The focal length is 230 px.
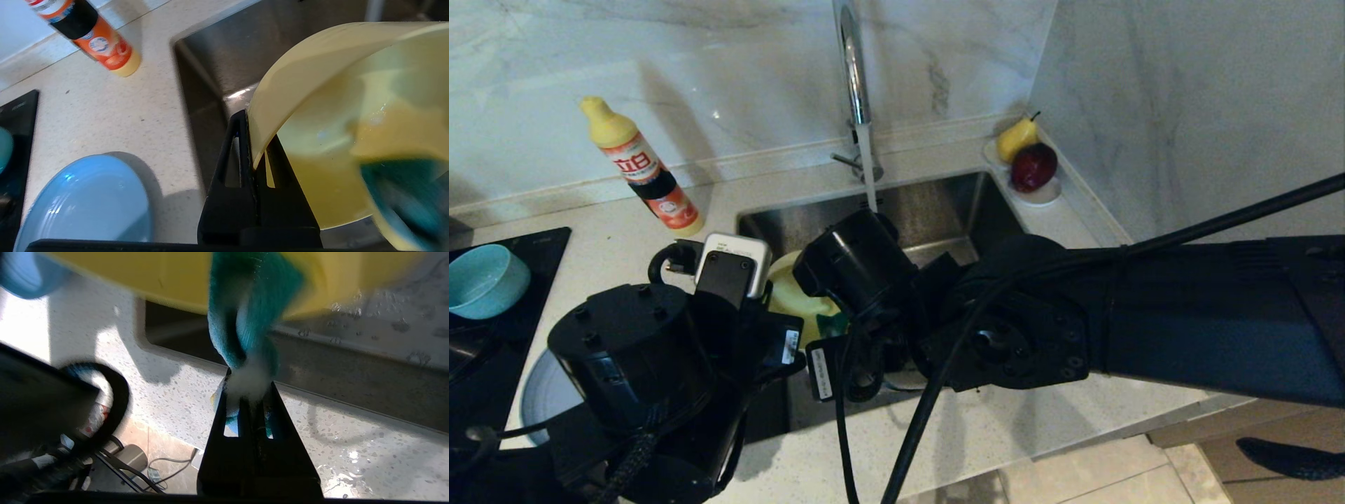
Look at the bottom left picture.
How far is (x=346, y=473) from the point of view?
7.58 inches

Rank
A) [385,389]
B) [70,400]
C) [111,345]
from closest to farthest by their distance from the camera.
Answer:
1. [70,400]
2. [385,389]
3. [111,345]

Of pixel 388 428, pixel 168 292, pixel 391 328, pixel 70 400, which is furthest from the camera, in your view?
pixel 391 328

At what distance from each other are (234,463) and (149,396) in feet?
0.70

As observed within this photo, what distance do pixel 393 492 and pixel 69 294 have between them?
0.39 metres

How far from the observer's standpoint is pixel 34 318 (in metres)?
0.31

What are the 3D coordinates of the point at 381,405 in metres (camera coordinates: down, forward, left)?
(0.024, 0.192, -0.132)

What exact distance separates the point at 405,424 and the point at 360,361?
13.9cm

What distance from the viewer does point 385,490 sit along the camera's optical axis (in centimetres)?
18.3

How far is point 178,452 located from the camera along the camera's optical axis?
140.9 cm

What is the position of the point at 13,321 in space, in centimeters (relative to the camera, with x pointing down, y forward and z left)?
(-8.3, 33.4, 31.6)

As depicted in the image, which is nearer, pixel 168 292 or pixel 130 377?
pixel 168 292

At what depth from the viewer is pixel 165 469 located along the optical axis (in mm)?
1445

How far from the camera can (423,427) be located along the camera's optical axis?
17.0cm

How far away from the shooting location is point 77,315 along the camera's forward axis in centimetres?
27.3

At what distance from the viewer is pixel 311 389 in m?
0.20

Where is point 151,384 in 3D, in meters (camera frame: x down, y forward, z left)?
(0.008, 0.255, 0.084)

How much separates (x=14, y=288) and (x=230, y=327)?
31.8cm

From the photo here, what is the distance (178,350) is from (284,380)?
11.7 cm

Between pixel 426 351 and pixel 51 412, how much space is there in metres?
0.40

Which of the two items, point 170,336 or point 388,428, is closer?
point 388,428

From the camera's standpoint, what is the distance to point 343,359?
11.49 inches

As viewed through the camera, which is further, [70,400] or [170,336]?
[170,336]
